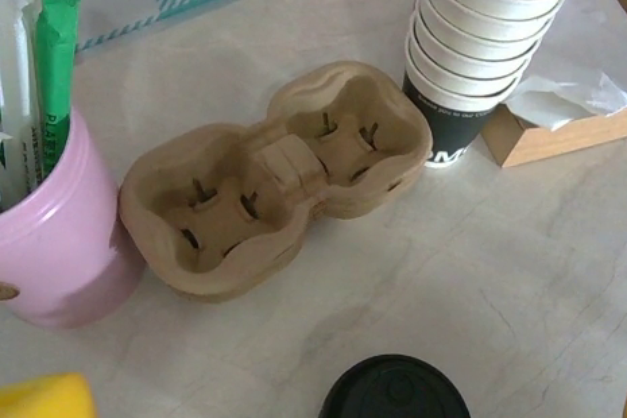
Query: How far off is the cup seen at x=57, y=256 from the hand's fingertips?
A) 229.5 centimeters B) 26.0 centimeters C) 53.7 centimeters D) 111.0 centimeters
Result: B
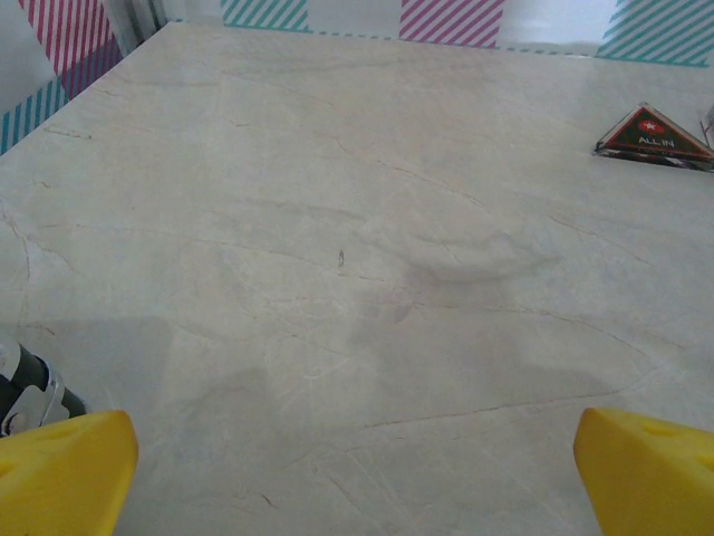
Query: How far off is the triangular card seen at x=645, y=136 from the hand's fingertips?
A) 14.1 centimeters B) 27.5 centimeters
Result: B
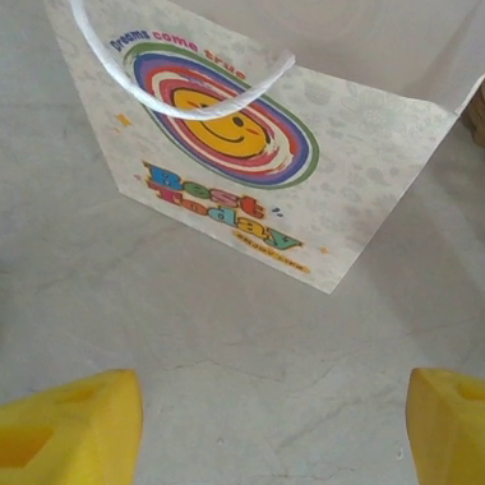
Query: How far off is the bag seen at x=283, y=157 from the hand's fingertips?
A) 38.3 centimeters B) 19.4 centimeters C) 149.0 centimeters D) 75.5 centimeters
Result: B
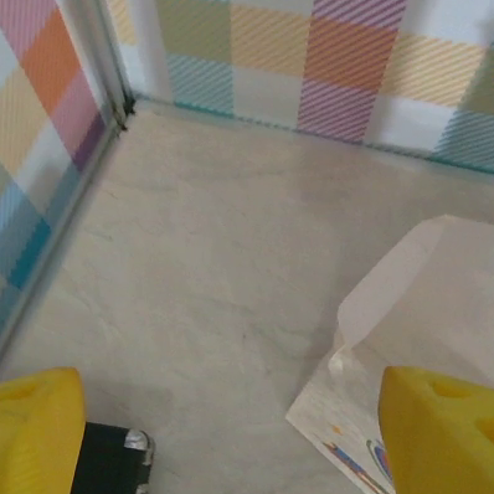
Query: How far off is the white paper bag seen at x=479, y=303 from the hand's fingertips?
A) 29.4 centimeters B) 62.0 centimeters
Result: A
